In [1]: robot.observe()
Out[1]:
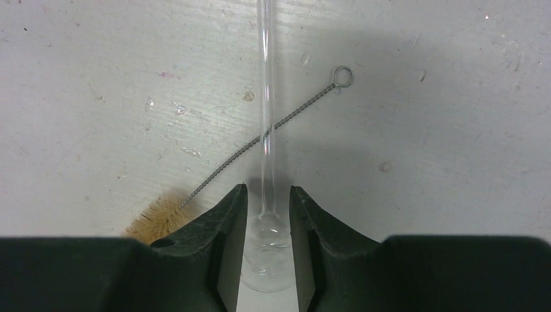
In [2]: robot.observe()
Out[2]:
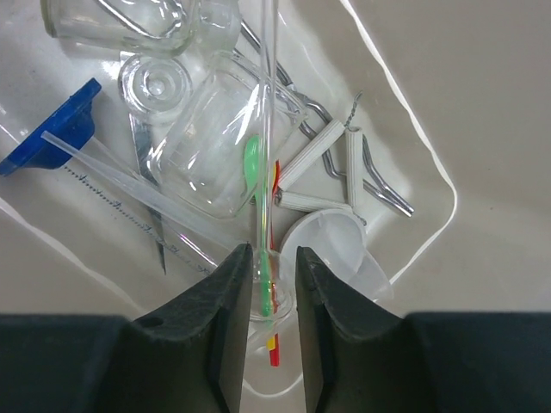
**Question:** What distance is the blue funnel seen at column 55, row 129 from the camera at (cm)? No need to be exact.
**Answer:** 15 cm

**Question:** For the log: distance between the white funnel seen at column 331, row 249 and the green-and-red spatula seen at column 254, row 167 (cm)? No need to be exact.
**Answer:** 8 cm

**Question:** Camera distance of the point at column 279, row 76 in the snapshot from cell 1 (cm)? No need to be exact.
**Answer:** 13 cm

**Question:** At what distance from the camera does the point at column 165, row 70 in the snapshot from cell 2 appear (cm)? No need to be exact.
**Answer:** 20 cm

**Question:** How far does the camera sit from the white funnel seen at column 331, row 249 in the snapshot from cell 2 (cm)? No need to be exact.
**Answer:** 27 cm

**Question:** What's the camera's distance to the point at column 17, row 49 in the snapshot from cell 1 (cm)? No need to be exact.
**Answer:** 15 cm

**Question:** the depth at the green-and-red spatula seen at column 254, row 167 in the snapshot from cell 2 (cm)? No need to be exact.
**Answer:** 23 cm

